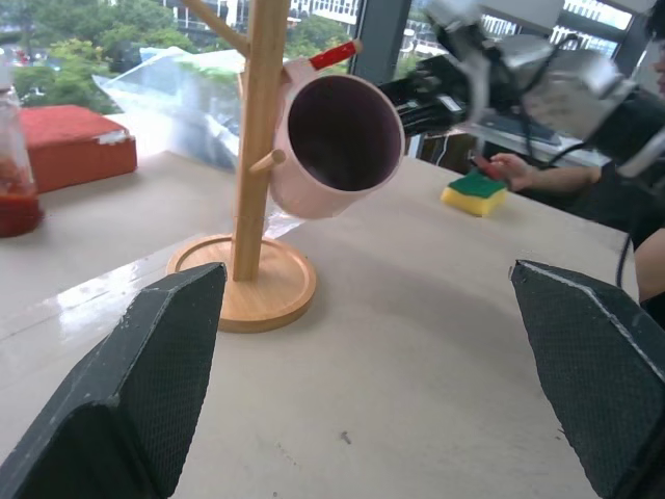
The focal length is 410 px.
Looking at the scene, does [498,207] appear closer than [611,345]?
No

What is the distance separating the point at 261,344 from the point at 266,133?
0.138 meters

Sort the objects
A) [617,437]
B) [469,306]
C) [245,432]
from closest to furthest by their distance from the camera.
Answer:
[617,437], [245,432], [469,306]

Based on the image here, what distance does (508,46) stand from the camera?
334mm

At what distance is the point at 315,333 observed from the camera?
296 millimetres

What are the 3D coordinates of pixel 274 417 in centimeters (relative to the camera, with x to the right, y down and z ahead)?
(-3.2, 9.2, 22.4)

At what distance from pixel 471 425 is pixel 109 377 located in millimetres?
242

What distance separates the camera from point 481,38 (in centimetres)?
32.4

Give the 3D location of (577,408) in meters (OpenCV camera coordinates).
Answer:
(0.043, 0.028, 0.071)

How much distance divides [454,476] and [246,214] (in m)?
0.206

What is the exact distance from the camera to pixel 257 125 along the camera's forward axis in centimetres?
25.4

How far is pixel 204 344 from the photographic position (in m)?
0.081

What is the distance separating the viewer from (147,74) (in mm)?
502

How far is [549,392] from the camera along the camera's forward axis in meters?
0.078

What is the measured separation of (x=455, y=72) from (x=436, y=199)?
0.289 metres

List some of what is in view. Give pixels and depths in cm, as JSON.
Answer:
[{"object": "yellow-green sponge", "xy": [473, 193], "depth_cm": 58.9}]

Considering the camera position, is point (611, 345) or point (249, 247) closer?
point (611, 345)

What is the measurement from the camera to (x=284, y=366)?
10.25 inches
